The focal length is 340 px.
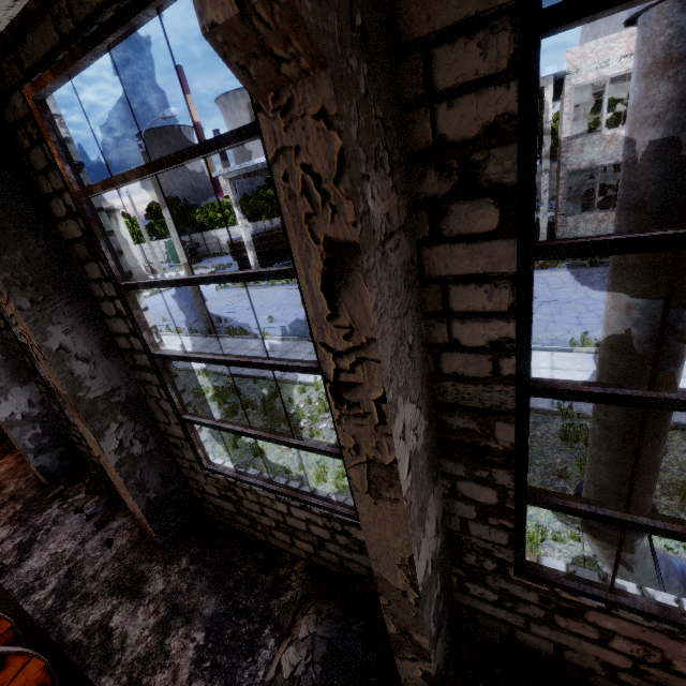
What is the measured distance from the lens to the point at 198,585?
5180 mm

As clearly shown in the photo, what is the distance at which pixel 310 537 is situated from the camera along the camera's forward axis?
4.80 meters

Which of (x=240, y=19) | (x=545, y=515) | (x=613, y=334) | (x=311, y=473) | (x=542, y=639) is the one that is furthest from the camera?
(x=311, y=473)

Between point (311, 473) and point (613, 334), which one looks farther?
point (311, 473)

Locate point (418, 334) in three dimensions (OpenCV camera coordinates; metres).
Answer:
(0.53, -0.06, 2.41)

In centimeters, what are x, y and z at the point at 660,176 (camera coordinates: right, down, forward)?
(215, -113, 232)

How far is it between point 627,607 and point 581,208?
2664 centimetres

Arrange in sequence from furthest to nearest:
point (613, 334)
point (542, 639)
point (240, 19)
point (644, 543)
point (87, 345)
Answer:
1. point (87, 345)
2. point (644, 543)
3. point (542, 639)
4. point (613, 334)
5. point (240, 19)

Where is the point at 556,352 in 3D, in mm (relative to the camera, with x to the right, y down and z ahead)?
(6171, 263, 9898)

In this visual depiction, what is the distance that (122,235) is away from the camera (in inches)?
1348

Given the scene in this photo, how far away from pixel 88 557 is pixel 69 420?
3.19 metres

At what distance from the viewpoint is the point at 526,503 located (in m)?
2.84

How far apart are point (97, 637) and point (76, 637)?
345 mm

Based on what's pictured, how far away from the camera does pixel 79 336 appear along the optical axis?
451cm

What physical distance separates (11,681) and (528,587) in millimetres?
5074

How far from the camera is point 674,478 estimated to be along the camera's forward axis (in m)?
5.73

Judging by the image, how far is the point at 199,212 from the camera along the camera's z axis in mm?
53750

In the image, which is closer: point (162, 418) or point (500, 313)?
point (500, 313)

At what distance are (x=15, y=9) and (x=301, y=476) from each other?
7.38 meters

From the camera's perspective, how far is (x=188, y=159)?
2.89 metres

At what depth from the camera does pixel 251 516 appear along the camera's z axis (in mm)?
5395

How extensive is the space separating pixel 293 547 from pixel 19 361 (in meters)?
7.07

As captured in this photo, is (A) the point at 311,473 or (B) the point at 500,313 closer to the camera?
(B) the point at 500,313
